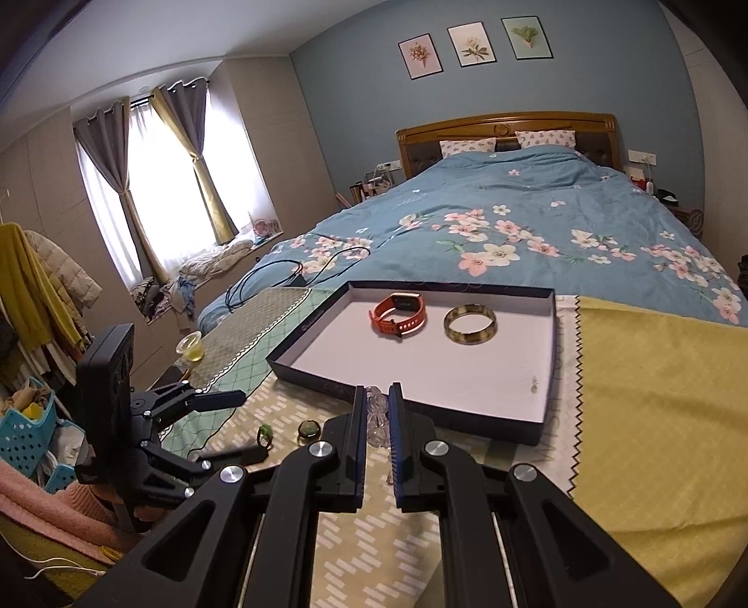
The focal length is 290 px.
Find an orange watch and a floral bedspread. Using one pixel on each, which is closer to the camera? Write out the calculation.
Orange watch: at (411, 302), depth ≈ 36.5 cm
Floral bedspread: at (538, 216), depth ≈ 78.4 cm
Compare the depths: 36.5 < 78.4
Answer: orange watch
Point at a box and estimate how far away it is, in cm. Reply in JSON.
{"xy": [489, 389], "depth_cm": 24.1}
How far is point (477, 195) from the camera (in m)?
0.949
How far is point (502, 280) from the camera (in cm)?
50.2
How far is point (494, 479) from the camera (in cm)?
7.0
